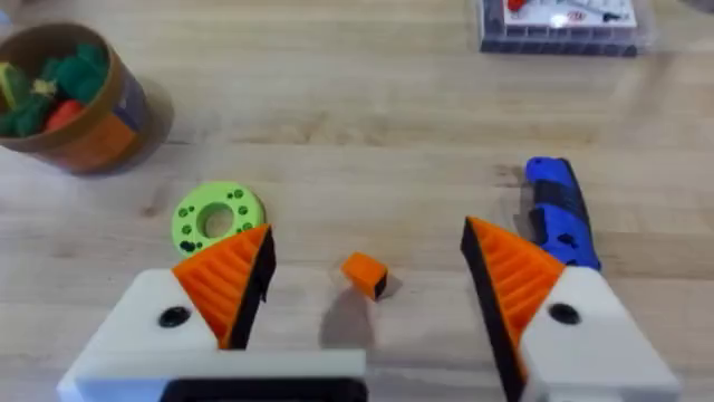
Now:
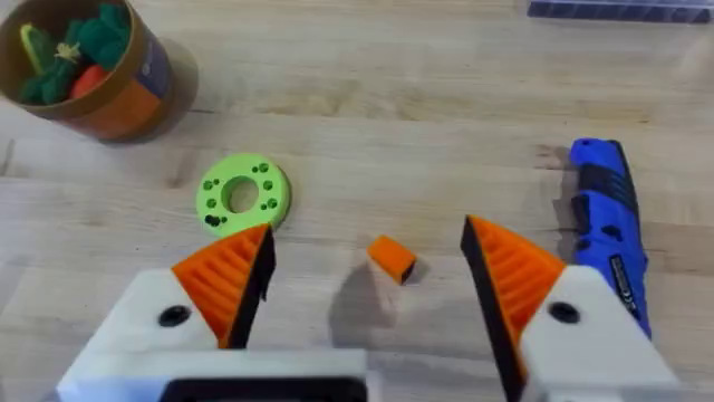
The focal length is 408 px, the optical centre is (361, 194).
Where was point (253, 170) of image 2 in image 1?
[228, 196]
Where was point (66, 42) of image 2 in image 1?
[43, 79]
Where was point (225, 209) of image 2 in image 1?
[200, 235]
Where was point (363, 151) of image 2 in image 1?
[334, 176]
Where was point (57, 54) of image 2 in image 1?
[33, 90]
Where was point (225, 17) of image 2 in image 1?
[200, 55]
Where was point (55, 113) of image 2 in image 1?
[28, 145]
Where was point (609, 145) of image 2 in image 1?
[559, 163]
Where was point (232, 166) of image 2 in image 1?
[207, 194]
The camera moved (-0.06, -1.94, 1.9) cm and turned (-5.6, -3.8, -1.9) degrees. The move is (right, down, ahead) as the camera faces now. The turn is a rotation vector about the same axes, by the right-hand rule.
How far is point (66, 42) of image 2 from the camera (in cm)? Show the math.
Match in image 1: (43, 79)
Lens distortion: small
With the camera's turn undone = (43, 79) rotated by (5.6, 3.8, 1.9) degrees = (79, 31)
Shift in x = 79 - 66 = 13 px
Pixels from centre = 79 - 361 = -282 px
Depth = (focal length · move right - pixels from centre · move ahead) / shift = (408 · (-0.06) - (-282) · 1.9) / 13 = (-24.48 - (-535.8)) / 13 = 511.32 / 13 = 39.3 cm
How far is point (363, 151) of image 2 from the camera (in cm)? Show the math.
Match in image 1: (334, 176)
Lens distortion: small
With the camera's turn undone = (334, 176) rotated by (5.6, 3.8, 1.9) degrees = (362, 135)
Shift in y = 135 - 151 = -16 px
Pixels from centre = 135 - 194 = -59 px
Depth = (focal length · move down - pixels from centre · move ahead) / shift = (408 · (-1.94) - (-59) · 1.9) / (-16) = (-791.52 - (-112.1)) / (-16) = -679.42 / (-16) = 42.5 cm
